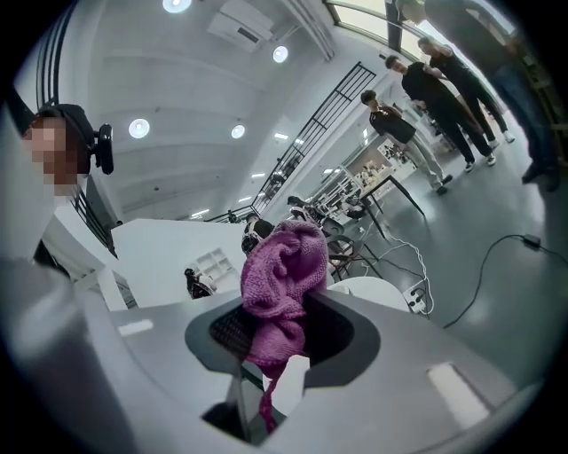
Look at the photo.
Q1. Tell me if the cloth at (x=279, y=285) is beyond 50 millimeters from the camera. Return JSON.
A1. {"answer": true}

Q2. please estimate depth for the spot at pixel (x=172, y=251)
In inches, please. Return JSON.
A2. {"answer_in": 102}

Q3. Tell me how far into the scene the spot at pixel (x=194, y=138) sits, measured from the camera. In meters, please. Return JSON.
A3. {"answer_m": 3.57}

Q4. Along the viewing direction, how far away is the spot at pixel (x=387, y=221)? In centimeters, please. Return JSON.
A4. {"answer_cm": 211}

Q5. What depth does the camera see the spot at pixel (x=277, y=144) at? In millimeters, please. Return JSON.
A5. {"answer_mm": 4976}

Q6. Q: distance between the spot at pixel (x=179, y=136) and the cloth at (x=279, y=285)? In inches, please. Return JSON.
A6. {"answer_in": 208}

